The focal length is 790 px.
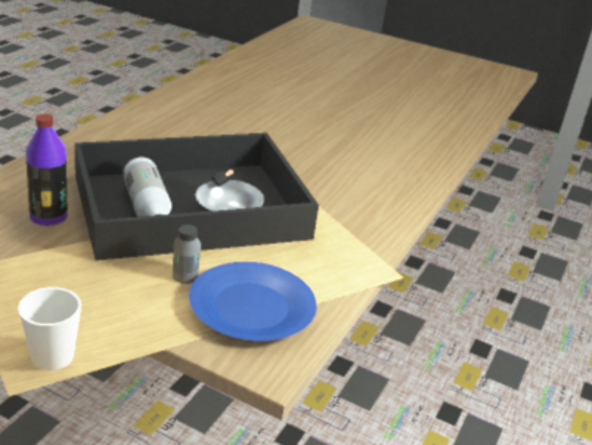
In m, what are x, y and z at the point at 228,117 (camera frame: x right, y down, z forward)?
(-0.165, -0.252, 1.880)

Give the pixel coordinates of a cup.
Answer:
[50, 339]

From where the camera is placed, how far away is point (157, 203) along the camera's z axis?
54.89 inches

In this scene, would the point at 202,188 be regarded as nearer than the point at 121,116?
Yes

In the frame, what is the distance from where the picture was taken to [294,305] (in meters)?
1.28

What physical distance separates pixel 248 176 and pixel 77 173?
0.35 metres

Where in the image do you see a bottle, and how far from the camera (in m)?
(146,188), 1.415 m

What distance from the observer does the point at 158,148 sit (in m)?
1.58

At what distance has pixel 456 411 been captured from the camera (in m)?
2.11

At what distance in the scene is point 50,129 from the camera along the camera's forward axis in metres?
1.33

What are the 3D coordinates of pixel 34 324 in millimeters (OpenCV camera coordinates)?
(-348, 135, 1032)

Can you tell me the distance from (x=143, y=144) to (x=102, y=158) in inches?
3.43

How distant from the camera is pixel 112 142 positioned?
1536 millimetres

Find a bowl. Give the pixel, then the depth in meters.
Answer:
(228, 195), 1.524 meters

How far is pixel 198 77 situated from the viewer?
207.5cm

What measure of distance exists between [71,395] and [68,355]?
94.8cm

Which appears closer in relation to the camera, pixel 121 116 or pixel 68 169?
pixel 68 169

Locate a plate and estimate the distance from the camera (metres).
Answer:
(253, 300), 1.278 metres

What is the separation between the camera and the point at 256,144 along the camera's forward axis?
1652mm

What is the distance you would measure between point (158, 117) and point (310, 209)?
0.58 meters
